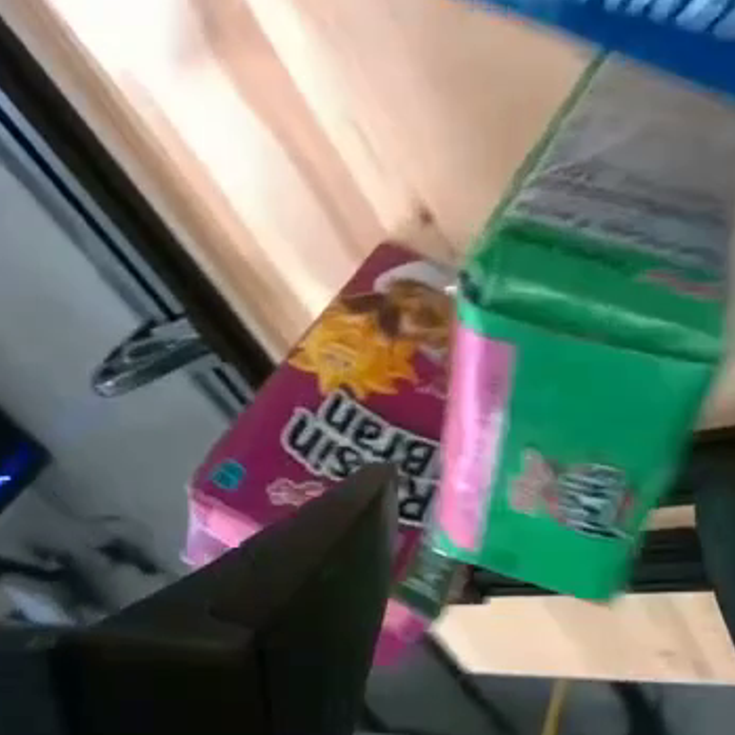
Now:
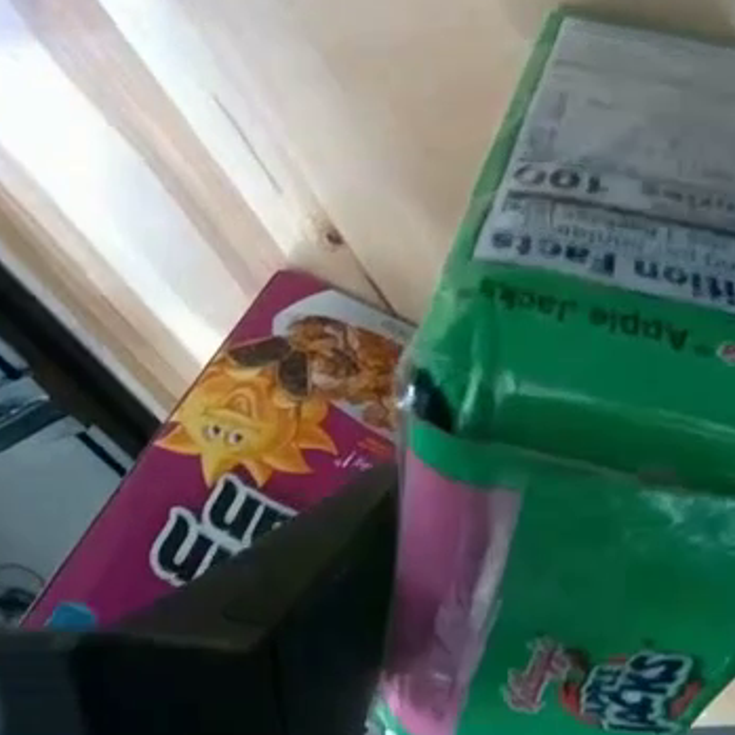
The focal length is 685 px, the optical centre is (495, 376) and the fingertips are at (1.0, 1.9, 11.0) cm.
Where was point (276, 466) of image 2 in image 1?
[374, 387]
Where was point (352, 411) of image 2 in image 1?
[433, 353]
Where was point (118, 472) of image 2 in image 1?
[233, 410]
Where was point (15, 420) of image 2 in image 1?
[171, 353]
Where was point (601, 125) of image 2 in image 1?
[608, 135]
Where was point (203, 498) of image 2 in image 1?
[318, 403]
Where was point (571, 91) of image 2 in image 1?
[594, 112]
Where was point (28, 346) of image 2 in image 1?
[185, 296]
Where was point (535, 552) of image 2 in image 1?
[527, 386]
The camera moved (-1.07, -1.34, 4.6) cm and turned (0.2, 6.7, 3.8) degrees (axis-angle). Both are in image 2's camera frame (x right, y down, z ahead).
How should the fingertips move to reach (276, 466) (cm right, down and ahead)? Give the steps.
In image 1: (374, 387)
Lens distortion: small
Without the rotation = (374, 387) rotated by (-0.2, -6.7, -3.8) degrees = (290, 401)
Disparity in y = 401 − 466 = -65 px
Pixels from centre = 401 − 376 = 25 px
Depth = (focal length × move down − pixels from centre × move ahead) / disparity = (685 × (-1.34) − 25 × 4.6) / (-65) = (-917.9 − 115) / (-65) = -1032.9 / (-65) = 15.9 cm
Right of the camera = (x − centre x) × depth / focal length = (276 − 495) × 15.9 / 685 = -5.1 cm
Down from the camera = (y − centre y) × depth / focal length = (466 − 376) × 15.9 / 685 = 2.1 cm
From the fingertips = (right, down, depth) − fingertips = (-5.1, 2.1, 15.9) − (1.0, 1.9, 11.0) = (-6.1, 0.2, 4.9) cm
Between the fingers? no
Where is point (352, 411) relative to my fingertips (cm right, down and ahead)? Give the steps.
In image 1: (433, 353)
Lens distortion: small
Without the rotation = (433, 353) rotated by (-0.2, -6.7, -3.8) degrees = (350, 362)
Disparity in y = 362 − 411 = -49 px
Pixels from centre = 362 − 376 = -14 px
Depth = (focal length × move down − pixels from centre × move ahead) / disparity = (685 × (-1.34) − (-14) × 4.6) / (-49) = (-917.9 − (-64.4)) / (-49) = -853.5 / (-49) = 17.4 cm
Right of the camera = (x − centre x) × depth / focal length = (352 − 495) × 17.4 / 685 = -3.6 cm
Down from the camera = (y − centre y) × depth / focal length = (411 − 376) × 17.4 / 685 = 0.9 cm
From the fingertips = (right, down, depth) − fingertips = (-3.6, 0.9, 17.4) − (1.0, 1.9, 11.0) = (-4.6, -1.0, 6.4) cm
Between the fingers? no
